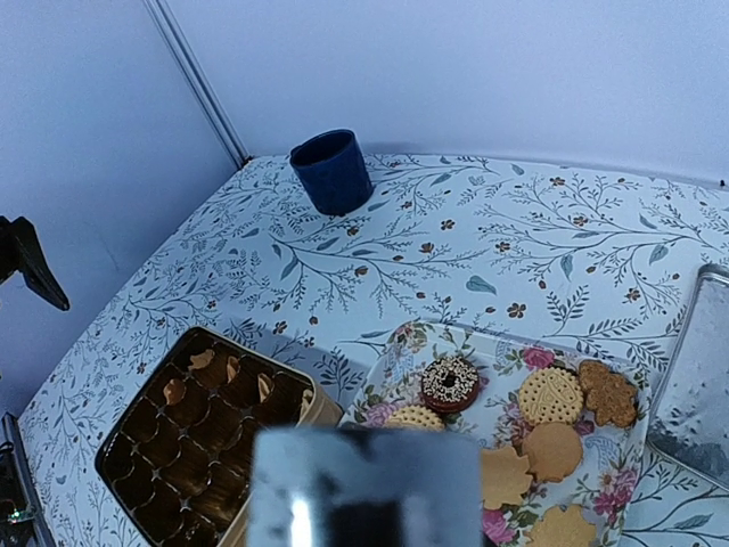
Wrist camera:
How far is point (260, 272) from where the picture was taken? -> 477 millimeters
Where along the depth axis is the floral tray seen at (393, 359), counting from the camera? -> 318 millimeters
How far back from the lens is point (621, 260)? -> 307 millimeters
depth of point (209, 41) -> 604 millimeters
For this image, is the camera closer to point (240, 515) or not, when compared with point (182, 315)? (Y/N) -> Y
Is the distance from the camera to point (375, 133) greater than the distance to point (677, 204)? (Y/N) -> Y
